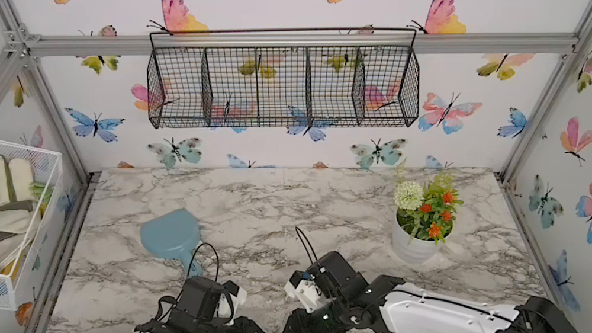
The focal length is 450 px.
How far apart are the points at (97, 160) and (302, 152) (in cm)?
56.8
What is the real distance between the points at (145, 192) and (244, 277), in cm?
38.2
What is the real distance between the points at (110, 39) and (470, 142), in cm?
91.4
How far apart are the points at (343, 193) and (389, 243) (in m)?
0.199
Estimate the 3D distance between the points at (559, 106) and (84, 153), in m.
1.201
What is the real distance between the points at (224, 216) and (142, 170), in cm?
29.4
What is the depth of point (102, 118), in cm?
112.3
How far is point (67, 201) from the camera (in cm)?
122.0
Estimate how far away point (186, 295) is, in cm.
70.5
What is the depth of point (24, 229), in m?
0.749
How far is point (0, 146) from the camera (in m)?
0.766
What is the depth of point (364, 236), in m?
1.110
